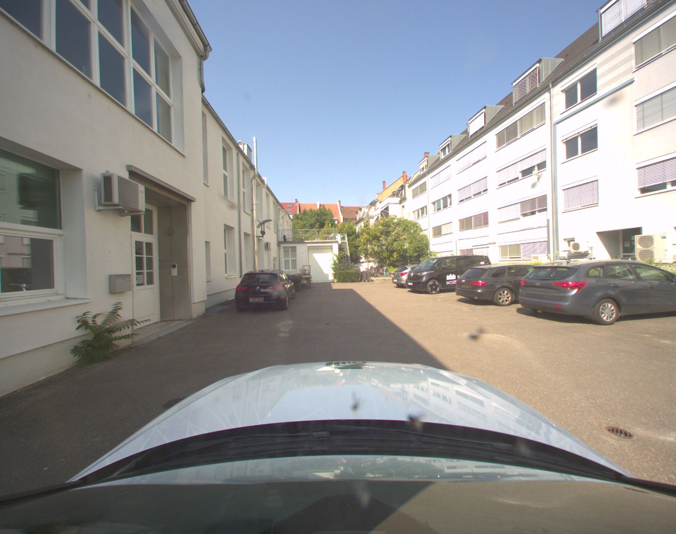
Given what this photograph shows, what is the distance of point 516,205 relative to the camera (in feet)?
63.3

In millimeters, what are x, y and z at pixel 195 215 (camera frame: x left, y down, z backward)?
(4471, -1508, -7691)

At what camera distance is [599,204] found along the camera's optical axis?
1396cm

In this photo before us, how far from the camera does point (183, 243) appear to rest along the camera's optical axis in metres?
7.32

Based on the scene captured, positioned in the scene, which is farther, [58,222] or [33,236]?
[58,222]

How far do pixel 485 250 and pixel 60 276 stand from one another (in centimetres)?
2546

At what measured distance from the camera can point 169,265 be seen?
23.8 feet

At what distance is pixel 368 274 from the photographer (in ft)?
76.0

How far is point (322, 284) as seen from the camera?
21.8 m

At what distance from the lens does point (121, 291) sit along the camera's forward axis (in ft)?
15.5

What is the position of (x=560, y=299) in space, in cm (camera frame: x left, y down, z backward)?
(-518, 80, -601)

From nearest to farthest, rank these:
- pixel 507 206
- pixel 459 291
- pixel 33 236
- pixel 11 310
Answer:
pixel 11 310, pixel 33 236, pixel 459 291, pixel 507 206

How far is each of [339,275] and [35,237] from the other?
19420 mm

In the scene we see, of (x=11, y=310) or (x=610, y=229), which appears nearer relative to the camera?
(x=11, y=310)

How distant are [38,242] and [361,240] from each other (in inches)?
1319

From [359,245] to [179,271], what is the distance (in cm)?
2469

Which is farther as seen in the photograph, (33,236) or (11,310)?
(33,236)

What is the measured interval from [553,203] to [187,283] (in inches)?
822

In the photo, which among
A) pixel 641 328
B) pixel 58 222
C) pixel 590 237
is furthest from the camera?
pixel 590 237

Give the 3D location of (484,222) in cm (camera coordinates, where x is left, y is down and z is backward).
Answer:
(-1279, -380, -2283)

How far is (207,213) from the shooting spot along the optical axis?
9.70 meters

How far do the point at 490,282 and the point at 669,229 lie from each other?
10223 millimetres

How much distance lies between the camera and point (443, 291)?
1381 cm
